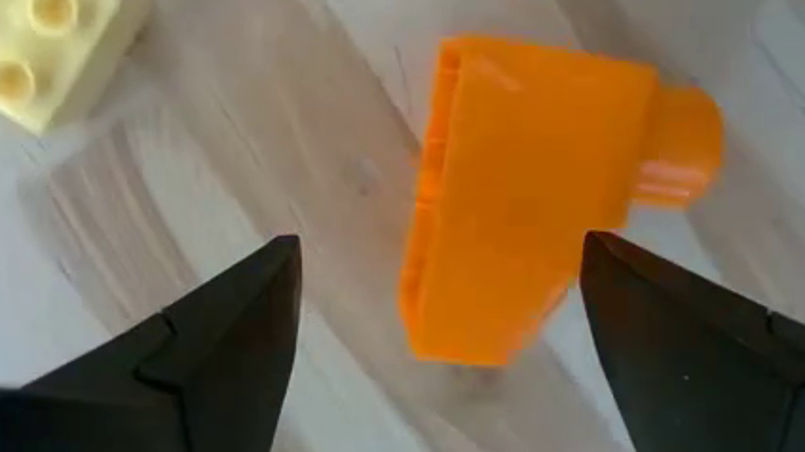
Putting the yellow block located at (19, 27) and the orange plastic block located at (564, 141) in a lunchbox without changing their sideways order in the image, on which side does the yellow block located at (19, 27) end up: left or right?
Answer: left
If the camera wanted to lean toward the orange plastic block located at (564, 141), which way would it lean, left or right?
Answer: right
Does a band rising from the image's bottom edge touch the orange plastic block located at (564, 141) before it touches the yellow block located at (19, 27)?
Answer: yes
